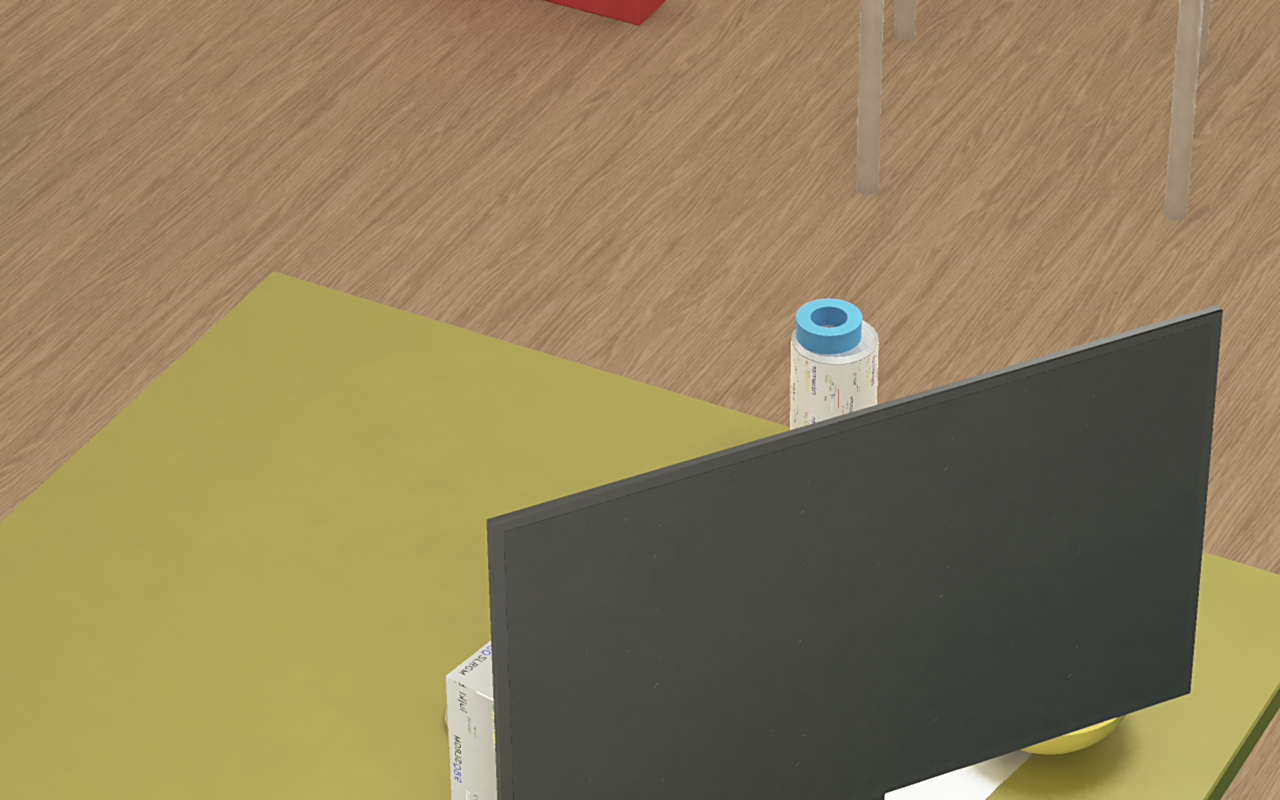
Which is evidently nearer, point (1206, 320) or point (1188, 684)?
point (1206, 320)

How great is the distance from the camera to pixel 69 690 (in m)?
3.44

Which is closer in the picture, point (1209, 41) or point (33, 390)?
point (33, 390)

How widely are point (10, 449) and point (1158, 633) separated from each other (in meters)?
1.96

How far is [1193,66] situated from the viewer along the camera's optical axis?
504.9 centimetres

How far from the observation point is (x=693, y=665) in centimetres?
299.6

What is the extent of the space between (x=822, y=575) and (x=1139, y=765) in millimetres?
470

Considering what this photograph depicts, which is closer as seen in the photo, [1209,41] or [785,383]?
[785,383]

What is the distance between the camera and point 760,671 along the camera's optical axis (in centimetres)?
302.9

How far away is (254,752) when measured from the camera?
3379mm

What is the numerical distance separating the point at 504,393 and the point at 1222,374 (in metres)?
1.38

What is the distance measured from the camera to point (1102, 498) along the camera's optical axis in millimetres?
3091

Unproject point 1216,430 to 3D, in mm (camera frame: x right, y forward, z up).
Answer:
(656, 4818, -35)

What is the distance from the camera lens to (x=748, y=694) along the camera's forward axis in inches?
119.53

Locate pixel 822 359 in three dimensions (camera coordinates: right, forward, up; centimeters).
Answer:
(15.4, 356.8, 3.4)

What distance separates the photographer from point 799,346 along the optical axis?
3.58 meters

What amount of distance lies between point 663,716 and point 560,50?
102.53 inches

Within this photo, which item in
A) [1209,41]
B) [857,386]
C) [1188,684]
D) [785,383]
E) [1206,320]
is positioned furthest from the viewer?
[1209,41]

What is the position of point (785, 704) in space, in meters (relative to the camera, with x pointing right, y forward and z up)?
(0.105, 3.058, -0.220)

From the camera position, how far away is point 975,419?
2991 mm

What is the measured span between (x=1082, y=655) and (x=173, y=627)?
31.27 inches

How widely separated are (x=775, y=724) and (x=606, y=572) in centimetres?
22.7

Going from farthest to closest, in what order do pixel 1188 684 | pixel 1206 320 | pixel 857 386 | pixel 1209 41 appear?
1. pixel 1209 41
2. pixel 857 386
3. pixel 1188 684
4. pixel 1206 320
